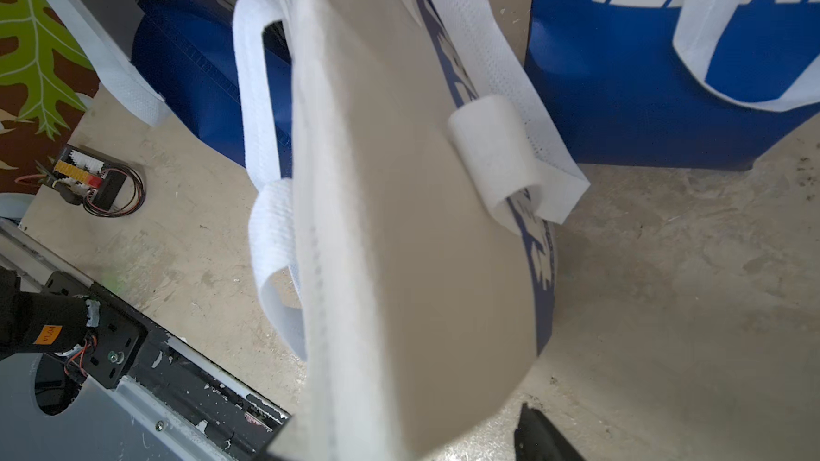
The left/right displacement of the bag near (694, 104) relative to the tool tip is 17.3 centimeters to the right.
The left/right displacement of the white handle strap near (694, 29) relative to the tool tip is 13.4 centimeters to the right.
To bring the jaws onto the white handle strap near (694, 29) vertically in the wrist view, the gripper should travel 11.1 centimeters up.
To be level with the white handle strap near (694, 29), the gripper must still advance 11.7 centimeters.
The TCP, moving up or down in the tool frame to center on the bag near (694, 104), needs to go 7.9 centimeters up.
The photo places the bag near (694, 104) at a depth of 19.4 centimeters.
